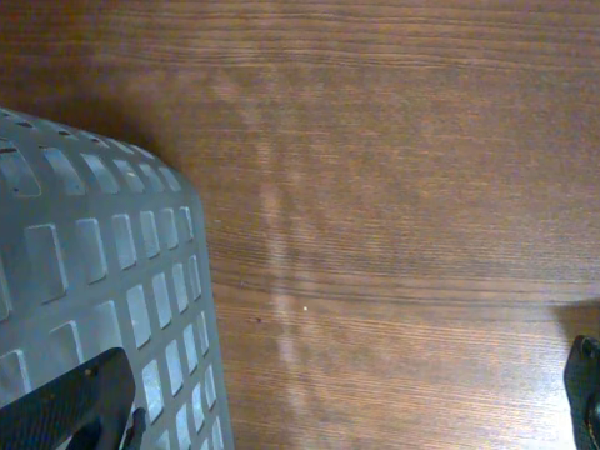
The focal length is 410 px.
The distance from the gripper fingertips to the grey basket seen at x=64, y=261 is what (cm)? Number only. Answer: 11.1
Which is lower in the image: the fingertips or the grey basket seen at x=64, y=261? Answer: the fingertips
